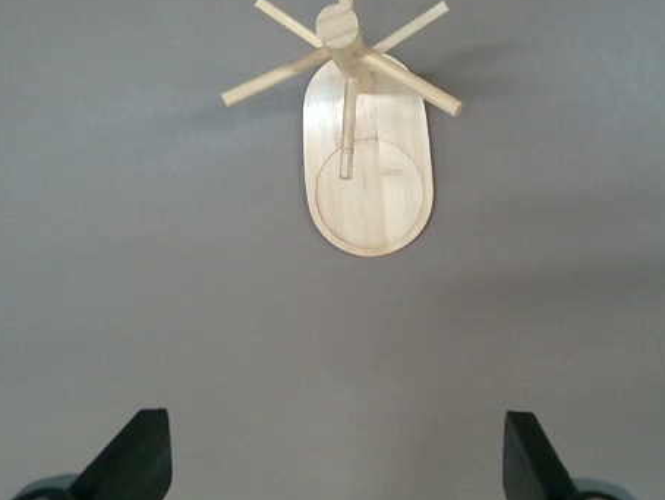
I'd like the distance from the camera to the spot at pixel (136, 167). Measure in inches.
25.5in.
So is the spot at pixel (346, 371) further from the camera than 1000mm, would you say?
No.
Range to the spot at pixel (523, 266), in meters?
0.623m.
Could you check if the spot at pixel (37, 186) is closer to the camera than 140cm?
Yes.
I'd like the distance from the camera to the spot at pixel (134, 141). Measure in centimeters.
64.1cm.
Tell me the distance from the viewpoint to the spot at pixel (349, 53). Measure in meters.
0.342m.
